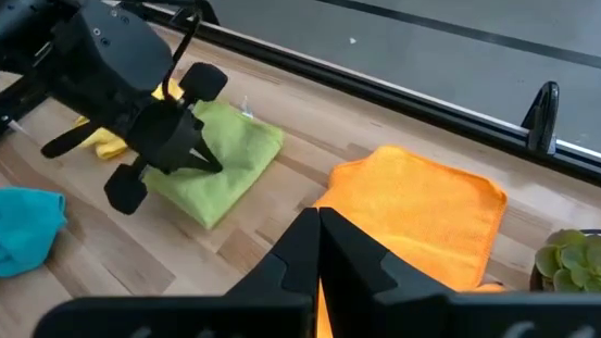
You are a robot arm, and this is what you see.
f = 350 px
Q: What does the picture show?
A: A black robotic gripper touches a green cloth on a wood-patterned surface, with orange, teal and yellow cloths and a succulent nearby, and another dark gripper in the foreground.
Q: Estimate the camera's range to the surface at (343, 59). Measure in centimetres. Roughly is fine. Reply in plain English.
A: Estimated at 187cm.
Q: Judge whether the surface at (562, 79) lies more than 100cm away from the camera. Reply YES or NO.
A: YES
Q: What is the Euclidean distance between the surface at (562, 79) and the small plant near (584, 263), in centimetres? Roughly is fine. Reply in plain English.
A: ~168cm
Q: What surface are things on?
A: They are on a light wood-patterned surface made of strips in varying tones.
